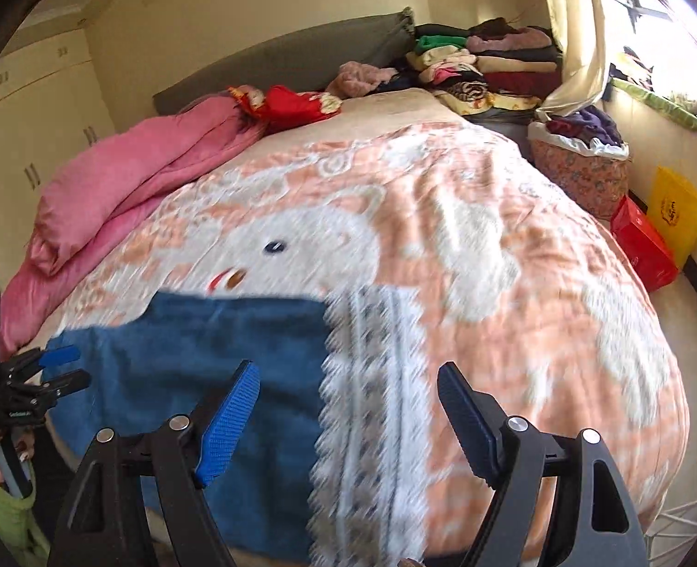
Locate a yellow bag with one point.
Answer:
(678, 210)

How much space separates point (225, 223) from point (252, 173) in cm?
22.1

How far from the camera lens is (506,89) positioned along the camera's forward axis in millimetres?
1091

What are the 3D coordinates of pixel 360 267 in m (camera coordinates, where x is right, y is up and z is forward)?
(0.011, 0.015, 0.270)

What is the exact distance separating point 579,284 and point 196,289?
419mm

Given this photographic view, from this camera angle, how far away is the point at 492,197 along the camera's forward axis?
0.308 metres

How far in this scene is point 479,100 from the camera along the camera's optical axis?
44.68 inches

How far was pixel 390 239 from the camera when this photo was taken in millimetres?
292

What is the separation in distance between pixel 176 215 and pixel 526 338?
0.652 meters

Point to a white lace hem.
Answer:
[374,381]

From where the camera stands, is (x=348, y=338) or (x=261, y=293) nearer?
(x=348, y=338)

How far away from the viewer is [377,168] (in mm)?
453

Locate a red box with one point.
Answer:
(641,238)

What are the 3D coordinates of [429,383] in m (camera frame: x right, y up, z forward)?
(0.054, -0.067, 0.176)

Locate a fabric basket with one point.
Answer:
[581, 164]

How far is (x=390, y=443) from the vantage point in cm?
14.4

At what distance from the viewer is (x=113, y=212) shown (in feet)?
1.808

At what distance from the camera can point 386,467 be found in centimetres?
13.5

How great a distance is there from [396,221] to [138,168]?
69.8cm

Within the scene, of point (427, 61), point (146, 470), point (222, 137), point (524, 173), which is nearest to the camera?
point (146, 470)

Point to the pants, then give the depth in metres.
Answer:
(212, 358), 0.219 metres

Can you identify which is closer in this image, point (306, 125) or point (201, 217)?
point (201, 217)
